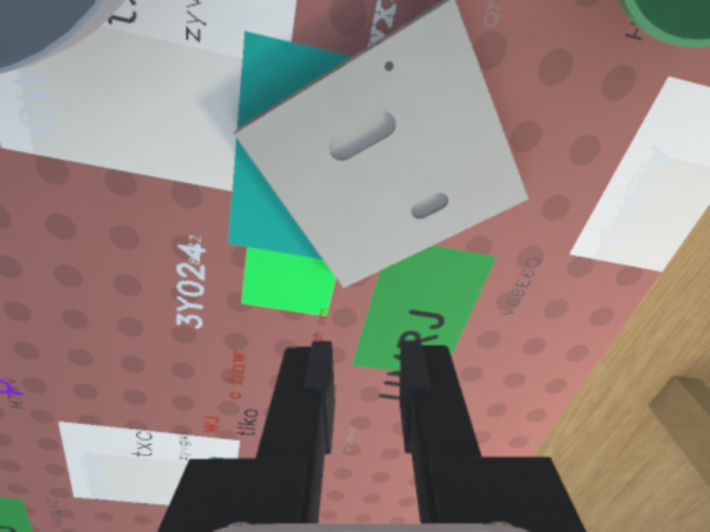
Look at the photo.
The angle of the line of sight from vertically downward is 32 degrees.
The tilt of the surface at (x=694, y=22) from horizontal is 65 degrees.
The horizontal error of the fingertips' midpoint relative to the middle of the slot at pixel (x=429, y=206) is 0.05 meters.
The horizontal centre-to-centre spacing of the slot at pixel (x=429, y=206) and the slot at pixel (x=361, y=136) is 0.06 meters.
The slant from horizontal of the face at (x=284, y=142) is 0 degrees.
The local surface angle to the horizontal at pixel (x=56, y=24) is 56 degrees.
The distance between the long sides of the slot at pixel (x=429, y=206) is 0.01 meters.
